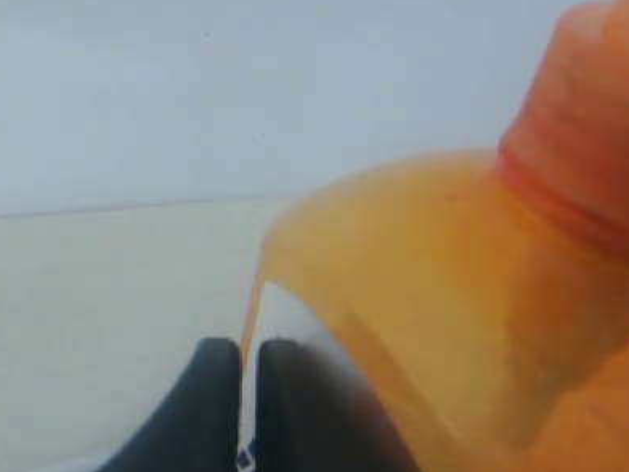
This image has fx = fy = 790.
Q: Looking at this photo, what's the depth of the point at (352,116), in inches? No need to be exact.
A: 20 in
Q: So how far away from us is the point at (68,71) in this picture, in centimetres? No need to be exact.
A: 39 cm
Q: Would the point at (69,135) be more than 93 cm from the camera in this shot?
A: Nope
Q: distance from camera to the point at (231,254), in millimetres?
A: 452 mm
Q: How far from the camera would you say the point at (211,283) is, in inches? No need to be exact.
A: 17 in
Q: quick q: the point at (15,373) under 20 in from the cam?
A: Yep
